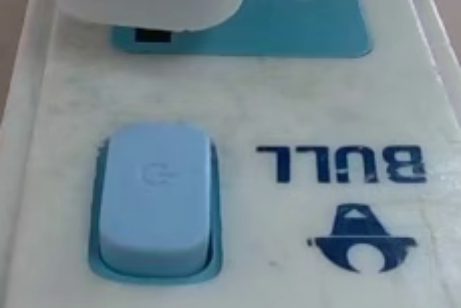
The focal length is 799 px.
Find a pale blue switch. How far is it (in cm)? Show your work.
Position in the image: (156, 204)
Edge pixels: (101, 200), (210, 200)
Span in pixels = 210 − 101 = 109 px
True span ≈ 1.1 cm
Depth = focal length × true span / span in pixels = 799 × 1.1 / 109 = 8.1 cm
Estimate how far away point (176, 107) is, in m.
0.094
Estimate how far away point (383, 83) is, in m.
0.097
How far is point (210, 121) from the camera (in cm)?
9.2
